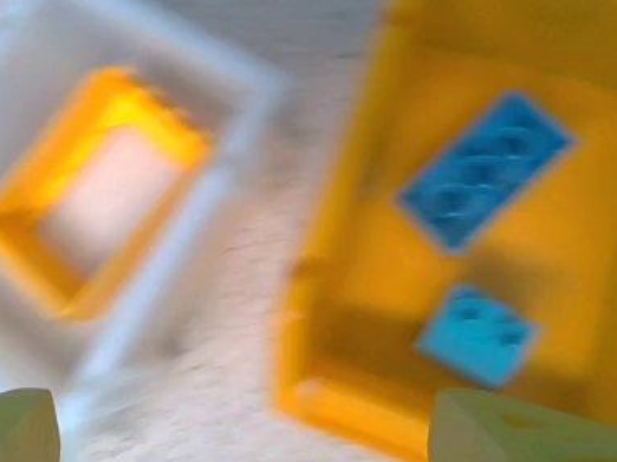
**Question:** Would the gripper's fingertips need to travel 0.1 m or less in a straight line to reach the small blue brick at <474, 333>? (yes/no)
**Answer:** no

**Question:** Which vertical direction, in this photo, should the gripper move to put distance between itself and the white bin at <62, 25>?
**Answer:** down

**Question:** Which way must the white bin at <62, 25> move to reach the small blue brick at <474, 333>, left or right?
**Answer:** right

